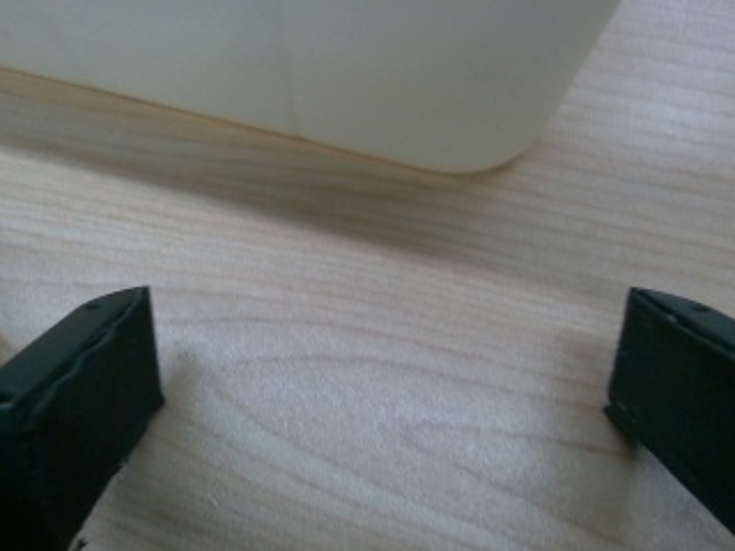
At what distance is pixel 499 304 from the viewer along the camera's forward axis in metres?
0.108

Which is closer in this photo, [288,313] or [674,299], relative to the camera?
[674,299]

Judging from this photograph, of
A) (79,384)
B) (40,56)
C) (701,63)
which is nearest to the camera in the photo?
(79,384)

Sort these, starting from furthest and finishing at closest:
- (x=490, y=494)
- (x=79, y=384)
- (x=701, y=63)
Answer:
(x=701, y=63) → (x=490, y=494) → (x=79, y=384)

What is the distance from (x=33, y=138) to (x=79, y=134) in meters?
0.012

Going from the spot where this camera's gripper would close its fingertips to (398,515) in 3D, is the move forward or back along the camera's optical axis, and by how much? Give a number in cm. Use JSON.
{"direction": "back", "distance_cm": 2.4}

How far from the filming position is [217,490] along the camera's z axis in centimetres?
8.9

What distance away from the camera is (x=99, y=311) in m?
0.075

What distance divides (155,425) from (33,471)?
0.038 metres

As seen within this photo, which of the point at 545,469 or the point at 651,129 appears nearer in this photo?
the point at 545,469

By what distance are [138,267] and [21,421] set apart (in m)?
0.058

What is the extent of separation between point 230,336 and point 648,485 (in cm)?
8.4

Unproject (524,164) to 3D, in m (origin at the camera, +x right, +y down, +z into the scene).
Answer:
(0.039, -0.028, 0.126)

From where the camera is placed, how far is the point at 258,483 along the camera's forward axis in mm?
90

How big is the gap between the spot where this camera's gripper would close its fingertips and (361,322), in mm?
9

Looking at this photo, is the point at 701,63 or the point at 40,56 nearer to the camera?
the point at 40,56

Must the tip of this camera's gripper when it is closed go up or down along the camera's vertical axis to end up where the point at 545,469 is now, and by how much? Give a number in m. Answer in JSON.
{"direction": "down", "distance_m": 0.027}

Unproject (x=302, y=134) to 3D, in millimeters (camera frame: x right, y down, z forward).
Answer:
(-16, -34, 118)

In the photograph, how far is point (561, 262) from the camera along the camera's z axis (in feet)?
0.372

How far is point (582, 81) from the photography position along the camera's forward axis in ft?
0.458

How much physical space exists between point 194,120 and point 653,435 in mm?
121

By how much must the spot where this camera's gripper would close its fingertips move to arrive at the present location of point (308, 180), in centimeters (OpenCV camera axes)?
(-1.7, -3.2, 0.8)

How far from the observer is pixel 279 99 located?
10.9 cm

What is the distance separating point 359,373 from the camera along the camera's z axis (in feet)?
0.329

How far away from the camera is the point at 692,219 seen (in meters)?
0.120

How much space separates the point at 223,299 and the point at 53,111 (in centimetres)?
7.6

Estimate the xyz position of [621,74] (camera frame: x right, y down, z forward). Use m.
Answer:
(0.070, -0.056, 0.141)
